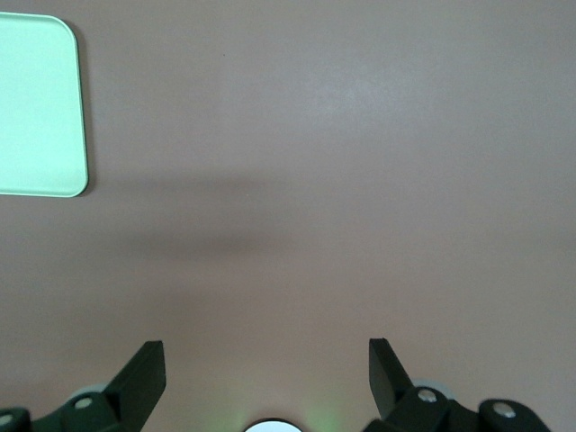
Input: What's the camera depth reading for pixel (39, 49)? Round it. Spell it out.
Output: fifty-two centimetres
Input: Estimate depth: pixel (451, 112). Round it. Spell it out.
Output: fifty-four centimetres
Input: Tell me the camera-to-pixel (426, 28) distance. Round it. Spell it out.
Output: fifty-one centimetres
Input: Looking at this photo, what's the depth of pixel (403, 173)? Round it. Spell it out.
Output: fifty-seven centimetres
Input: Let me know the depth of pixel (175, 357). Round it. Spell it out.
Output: sixty-five centimetres
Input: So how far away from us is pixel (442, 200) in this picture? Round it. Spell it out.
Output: fifty-eight centimetres
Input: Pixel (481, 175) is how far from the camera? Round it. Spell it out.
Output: fifty-seven centimetres
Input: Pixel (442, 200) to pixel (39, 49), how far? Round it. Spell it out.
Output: sixty-seven centimetres
